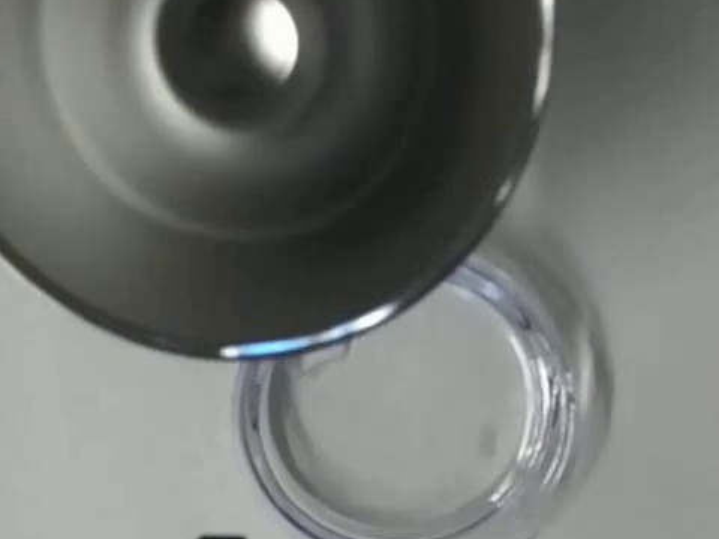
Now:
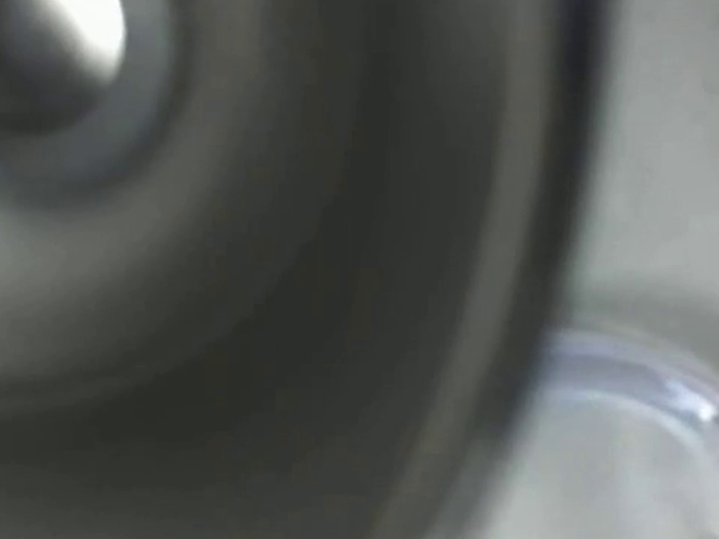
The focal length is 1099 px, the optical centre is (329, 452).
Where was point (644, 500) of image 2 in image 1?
[528, 368]
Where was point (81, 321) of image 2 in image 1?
[257, 192]
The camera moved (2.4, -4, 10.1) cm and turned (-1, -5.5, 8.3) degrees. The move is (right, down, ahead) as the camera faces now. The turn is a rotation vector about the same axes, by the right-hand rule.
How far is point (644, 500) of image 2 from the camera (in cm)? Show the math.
Same point in image 1: (528, 368)
Lens distortion: small
With the camera's turn undone = (528, 368) rotated by (1, 5.5, -8.3) degrees = (623, 310)
Disparity in y = 310 - 500 = -190 px
Pixels from centre = 310 - 452 = -142 px
Depth = (focal length * move down - pixels from centre * move ahead) / disparity = (1099 * (-4) - (-142) * 10.1) / (-190) = (-4396 - (-1434.2)) / (-190) = -2961.8 / (-190) = 15.6 cm
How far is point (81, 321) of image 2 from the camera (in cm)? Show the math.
Same point in image 1: (257, 192)
Lens distortion: small
With the camera's turn undone = (257, 192) rotated by (1, 5.5, -8.3) degrees = (324, 178)
Disparity in x = 324 - 81 = 243 px
Pixels from centre = 324 - 329 = -5 px
Depth = (focal length * move right - pixels from centre * move ahead) / disparity = (1099 * 2.4 - (-5) * 10.1) / 243 = (2637.6 - (-50.5)) / 243 = 2688.1 / 243 = 11.1 cm
